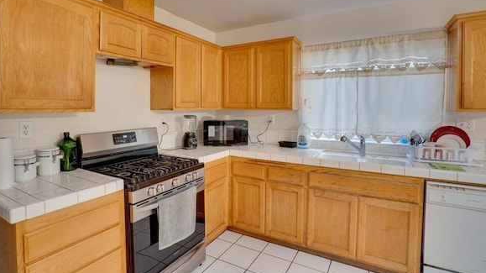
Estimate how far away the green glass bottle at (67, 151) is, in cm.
177.0
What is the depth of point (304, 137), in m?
2.811
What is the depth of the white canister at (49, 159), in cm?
160.2
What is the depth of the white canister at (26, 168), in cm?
147.8
